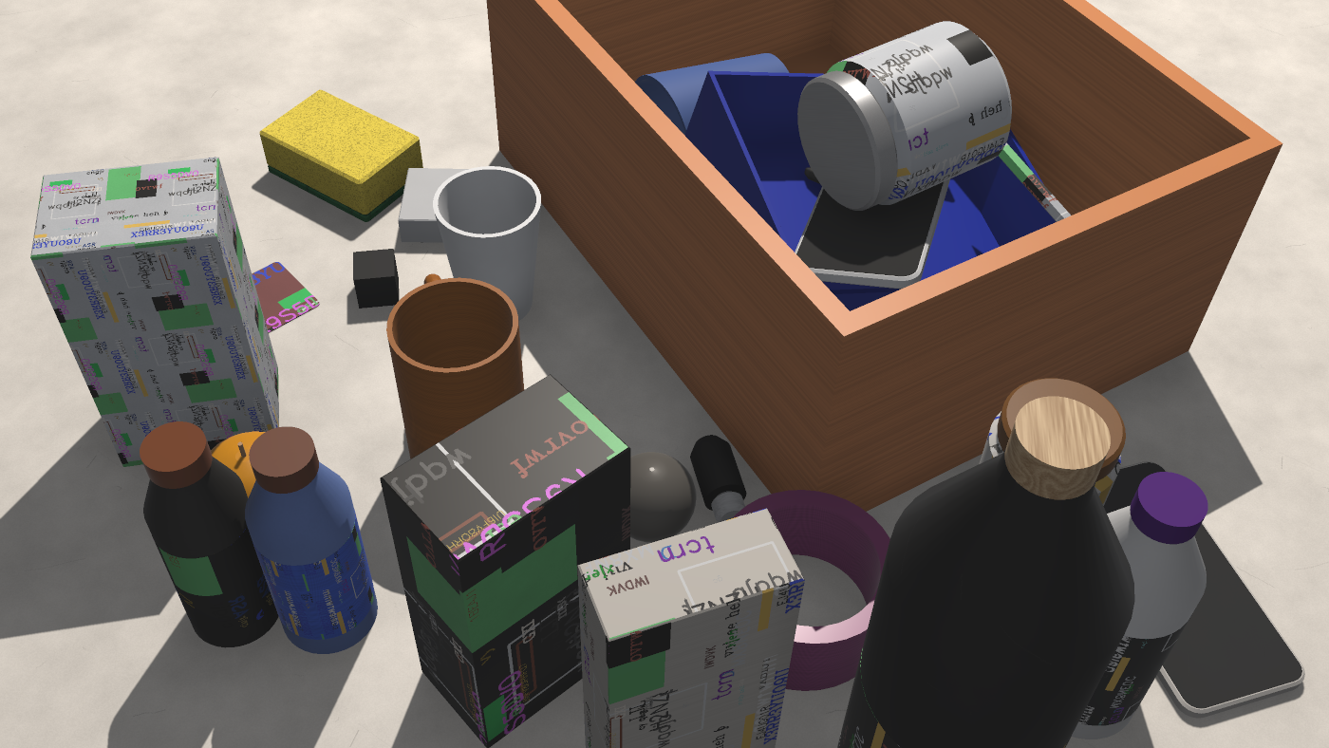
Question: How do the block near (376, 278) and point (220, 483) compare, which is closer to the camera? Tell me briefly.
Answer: Point (220, 483), I think.

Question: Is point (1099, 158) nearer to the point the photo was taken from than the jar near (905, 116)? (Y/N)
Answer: N.

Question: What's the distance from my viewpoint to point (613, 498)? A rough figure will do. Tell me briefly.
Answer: That's 25 inches.

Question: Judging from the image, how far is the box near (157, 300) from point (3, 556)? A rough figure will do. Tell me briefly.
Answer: I'd say 7 inches.

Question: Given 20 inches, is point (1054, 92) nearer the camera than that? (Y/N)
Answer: N.

